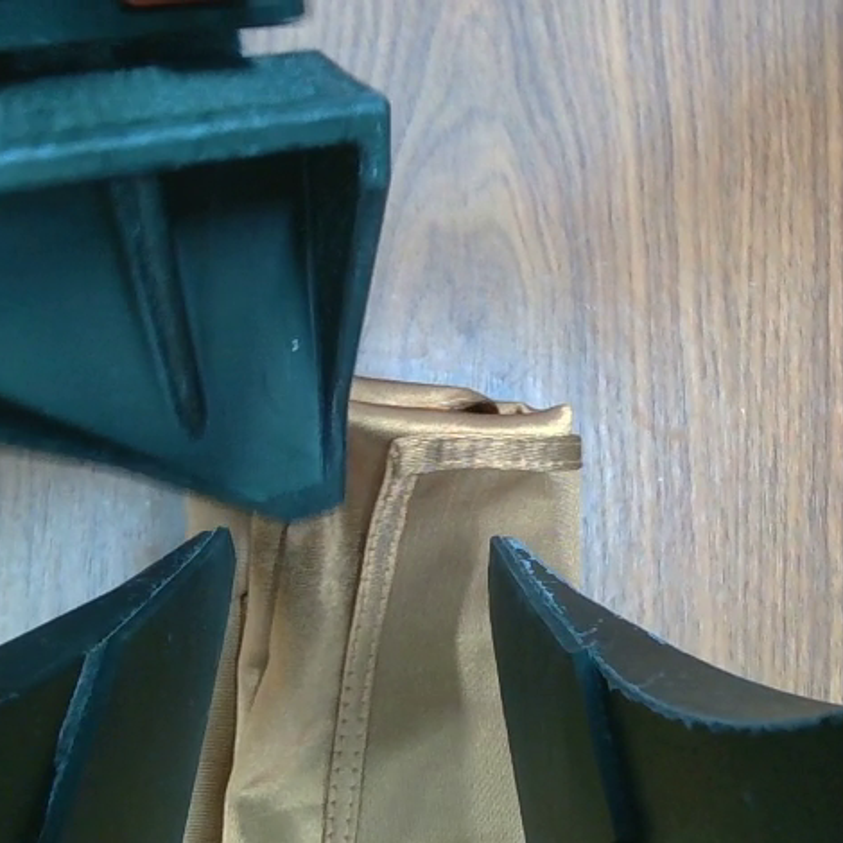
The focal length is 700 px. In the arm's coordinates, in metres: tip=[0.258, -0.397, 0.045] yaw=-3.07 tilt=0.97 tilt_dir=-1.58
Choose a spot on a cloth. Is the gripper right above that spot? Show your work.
Cloth: at (356, 743)
Spot straight below the gripper: (354, 549)
Offset right in the picture ≈ 0.002 m
Offset up in the picture ≈ -0.045 m
Picture right, in the arm's axes = (cos(yaw), sin(yaw)) = (cos(-3.07), sin(-3.07)) = (-0.997, -0.072)
Picture up, in the arm's axes = (-sin(yaw), cos(yaw)) = (0.072, -0.997)
Move = offset right · picture right + offset up · picture up = 0.002 · (-0.997, -0.072) + (-0.045) · (0.072, -0.997) = (-0.005, 0.045) m
Goal = tip + move = (0.258, -0.397) + (-0.005, 0.045) = (0.253, -0.352) m
Length of the move = √((-0.005)² + 0.045²) = 0.045 m
Lined up (within 0.02 m)? 0.045 ≥ 0.02, so no
